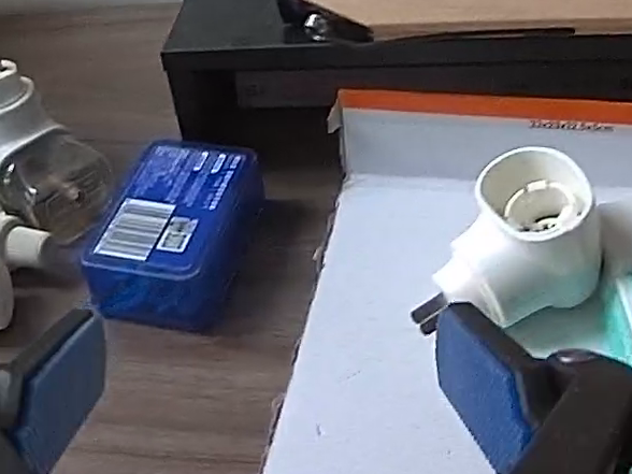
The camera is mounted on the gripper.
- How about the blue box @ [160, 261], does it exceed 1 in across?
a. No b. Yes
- b. Yes
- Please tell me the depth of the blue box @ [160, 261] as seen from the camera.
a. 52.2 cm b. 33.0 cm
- b. 33.0 cm
